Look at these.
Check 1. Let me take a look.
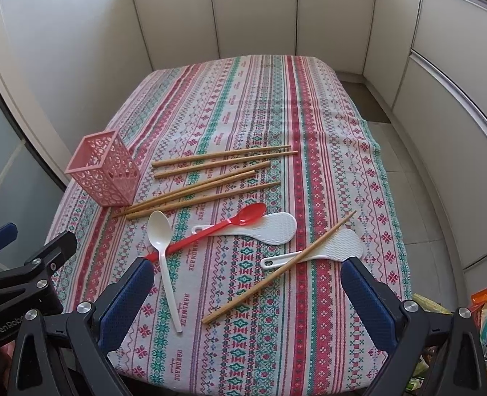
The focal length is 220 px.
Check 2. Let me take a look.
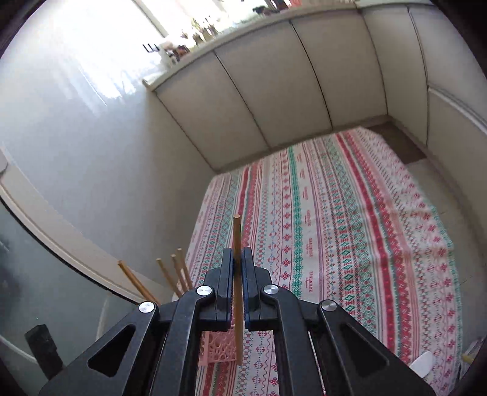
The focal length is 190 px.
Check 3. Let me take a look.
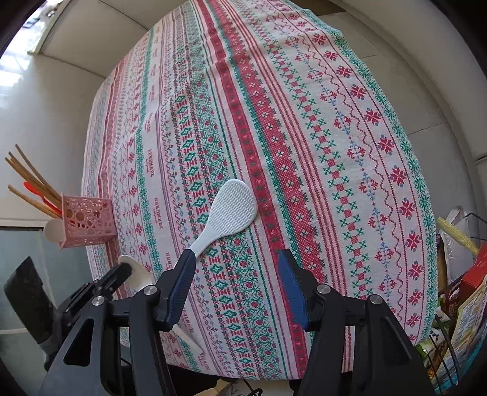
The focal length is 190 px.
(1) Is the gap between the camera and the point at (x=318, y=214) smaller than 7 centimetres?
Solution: no
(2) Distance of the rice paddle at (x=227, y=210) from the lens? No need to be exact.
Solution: 18 centimetres
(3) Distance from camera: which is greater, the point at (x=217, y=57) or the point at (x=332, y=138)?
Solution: the point at (x=217, y=57)
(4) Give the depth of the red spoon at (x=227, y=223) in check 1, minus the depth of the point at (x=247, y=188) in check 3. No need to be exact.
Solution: 12 centimetres
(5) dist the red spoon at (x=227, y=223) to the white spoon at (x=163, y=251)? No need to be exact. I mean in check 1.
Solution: 9 centimetres
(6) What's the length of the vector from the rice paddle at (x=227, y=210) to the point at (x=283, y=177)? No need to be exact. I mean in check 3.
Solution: 6 centimetres
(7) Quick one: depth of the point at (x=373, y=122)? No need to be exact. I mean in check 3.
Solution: 12 centimetres
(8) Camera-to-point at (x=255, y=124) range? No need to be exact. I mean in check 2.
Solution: 97 centimetres
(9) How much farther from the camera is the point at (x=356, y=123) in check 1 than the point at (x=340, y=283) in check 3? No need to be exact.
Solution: 27 centimetres
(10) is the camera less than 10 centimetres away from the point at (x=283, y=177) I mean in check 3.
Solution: no
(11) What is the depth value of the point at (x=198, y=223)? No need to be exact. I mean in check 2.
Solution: 55 centimetres
